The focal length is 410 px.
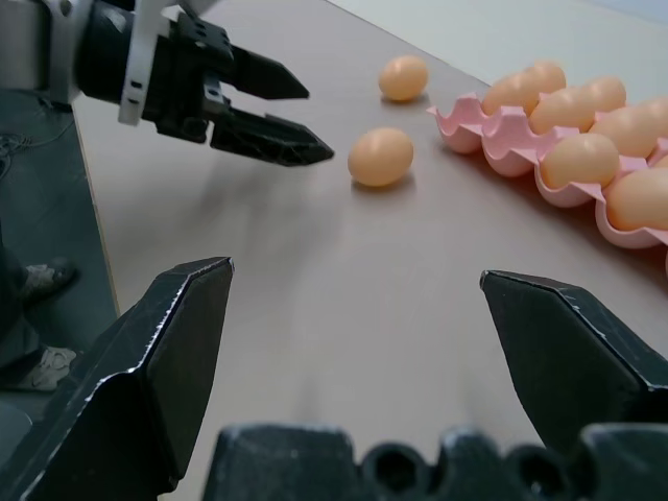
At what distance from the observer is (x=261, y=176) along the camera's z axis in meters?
0.308

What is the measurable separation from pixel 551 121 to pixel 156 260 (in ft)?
0.929

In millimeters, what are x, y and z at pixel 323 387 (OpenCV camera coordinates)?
(-2, 63, 188)

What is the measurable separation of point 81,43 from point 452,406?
0.817 feet

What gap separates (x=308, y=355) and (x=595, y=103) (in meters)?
0.271

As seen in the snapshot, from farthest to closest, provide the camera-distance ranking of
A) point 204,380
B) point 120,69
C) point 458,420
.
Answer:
1. point 120,69
2. point 458,420
3. point 204,380

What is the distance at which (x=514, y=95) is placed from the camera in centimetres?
31.5

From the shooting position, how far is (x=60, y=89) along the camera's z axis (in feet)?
0.685

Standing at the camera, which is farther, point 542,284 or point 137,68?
point 137,68

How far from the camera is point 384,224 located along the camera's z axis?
0.269 metres

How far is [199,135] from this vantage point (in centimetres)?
24.8

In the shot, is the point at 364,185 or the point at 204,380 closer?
the point at 204,380

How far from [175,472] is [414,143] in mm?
313

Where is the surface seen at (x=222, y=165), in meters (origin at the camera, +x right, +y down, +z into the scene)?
(-0.082, -0.066, 0.319)

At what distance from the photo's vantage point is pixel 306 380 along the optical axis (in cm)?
19.1

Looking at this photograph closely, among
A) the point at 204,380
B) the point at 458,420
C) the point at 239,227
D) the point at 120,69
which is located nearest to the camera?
the point at 204,380

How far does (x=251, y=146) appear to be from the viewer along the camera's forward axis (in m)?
0.244

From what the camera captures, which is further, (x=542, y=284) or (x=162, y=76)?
(x=162, y=76)

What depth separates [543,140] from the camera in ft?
0.933

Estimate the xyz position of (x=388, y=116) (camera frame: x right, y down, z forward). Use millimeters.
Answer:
(55, -122, 374)

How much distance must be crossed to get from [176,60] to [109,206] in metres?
0.120

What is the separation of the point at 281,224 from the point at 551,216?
0.585ft

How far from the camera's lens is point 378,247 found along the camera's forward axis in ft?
0.832
